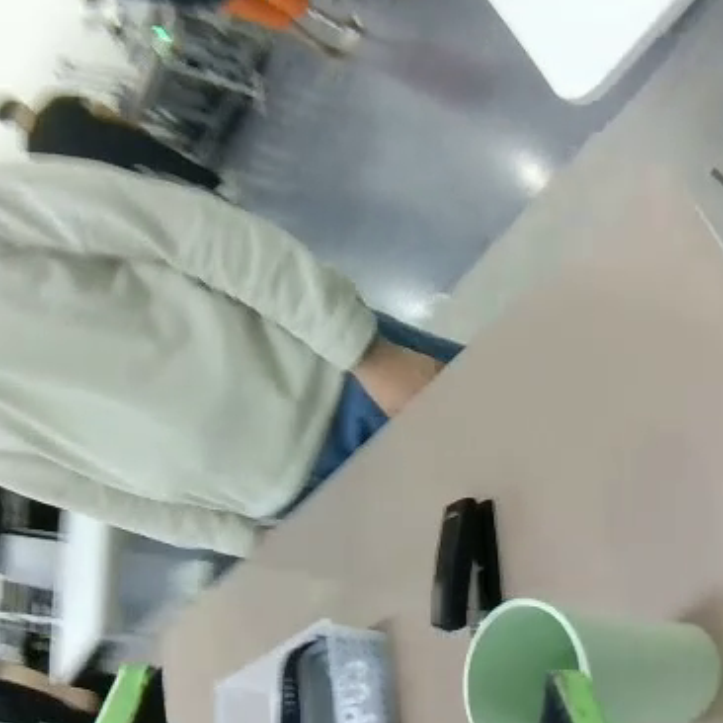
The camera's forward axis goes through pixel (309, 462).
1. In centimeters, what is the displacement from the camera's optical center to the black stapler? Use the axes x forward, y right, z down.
(57.3, 13.1, 7.5)
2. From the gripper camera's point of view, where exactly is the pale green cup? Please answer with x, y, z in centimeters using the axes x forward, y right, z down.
(33.4, 18.0, 10.7)
